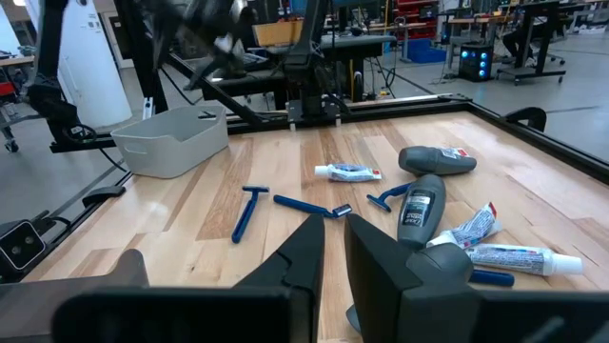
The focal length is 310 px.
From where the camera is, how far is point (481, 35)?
4504 millimetres

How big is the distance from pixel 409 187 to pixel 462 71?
4.929m

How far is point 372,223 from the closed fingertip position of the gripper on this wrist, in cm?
28.4

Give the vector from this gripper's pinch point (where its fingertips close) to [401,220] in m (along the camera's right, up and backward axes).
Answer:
(0.094, -0.033, -0.227)

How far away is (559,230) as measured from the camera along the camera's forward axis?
1.100ft

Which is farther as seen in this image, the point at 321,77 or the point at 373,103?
the point at 373,103

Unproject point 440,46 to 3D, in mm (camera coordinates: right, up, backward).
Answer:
(2173, 2044, -4941)

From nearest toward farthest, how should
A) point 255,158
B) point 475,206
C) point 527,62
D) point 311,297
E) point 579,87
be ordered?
point 311,297
point 475,206
point 255,158
point 579,87
point 527,62

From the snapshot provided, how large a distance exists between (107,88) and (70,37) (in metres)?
0.683

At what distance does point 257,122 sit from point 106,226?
40.6 centimetres

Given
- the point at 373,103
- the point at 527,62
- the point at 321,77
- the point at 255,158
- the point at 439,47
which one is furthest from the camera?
the point at 439,47

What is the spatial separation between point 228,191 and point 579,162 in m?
0.524

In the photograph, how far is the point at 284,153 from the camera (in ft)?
2.001

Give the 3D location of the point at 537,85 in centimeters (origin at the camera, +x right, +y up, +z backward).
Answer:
(303.4, 114.9, -399.7)

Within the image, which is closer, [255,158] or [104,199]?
[104,199]

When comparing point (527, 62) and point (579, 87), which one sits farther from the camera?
point (527, 62)

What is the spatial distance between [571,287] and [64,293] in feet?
1.407

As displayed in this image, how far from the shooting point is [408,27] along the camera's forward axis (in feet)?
16.011

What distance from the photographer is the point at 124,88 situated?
4.773 meters

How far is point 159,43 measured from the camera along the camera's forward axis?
1.500 feet

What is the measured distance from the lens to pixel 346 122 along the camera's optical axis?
0.750m

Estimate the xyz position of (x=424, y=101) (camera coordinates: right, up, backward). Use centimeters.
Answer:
(30.6, 18.3, -78.8)

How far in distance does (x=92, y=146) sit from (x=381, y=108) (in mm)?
734

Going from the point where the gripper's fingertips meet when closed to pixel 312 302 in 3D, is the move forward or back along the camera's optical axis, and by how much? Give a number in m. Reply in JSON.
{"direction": "back", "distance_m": 0.045}

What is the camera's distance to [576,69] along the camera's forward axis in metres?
4.523

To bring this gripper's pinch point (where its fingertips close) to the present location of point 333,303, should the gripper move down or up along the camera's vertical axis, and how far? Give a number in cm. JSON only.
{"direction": "down", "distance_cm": 10.0}

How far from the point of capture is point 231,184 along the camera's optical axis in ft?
1.677
